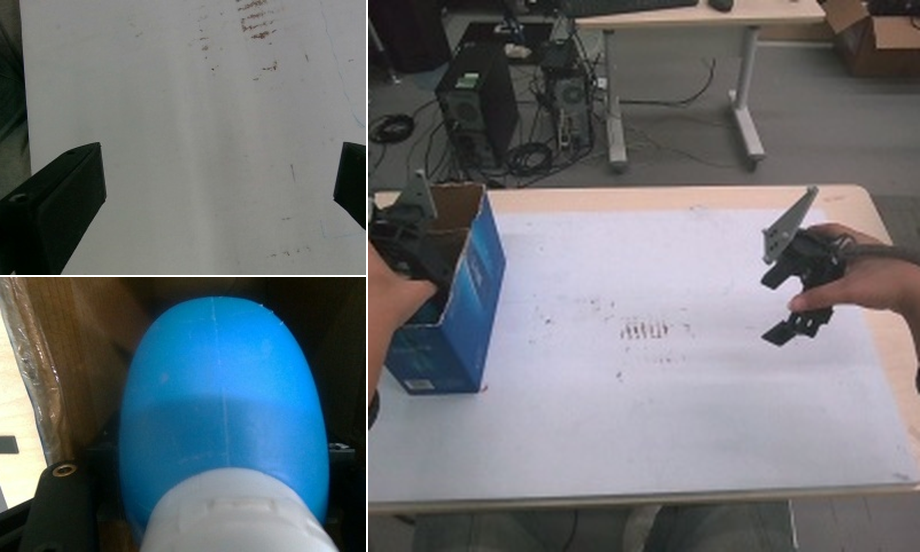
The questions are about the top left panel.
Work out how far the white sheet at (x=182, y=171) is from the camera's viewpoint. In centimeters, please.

22.3 cm

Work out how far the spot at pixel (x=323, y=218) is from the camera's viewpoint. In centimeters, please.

20.2 cm

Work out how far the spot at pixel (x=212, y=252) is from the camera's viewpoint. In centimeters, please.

21.0 cm

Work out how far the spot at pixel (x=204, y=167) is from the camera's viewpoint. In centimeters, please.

22.1 cm

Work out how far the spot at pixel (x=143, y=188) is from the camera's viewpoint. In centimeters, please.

22.6 cm

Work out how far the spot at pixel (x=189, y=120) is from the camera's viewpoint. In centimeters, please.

23.0 cm

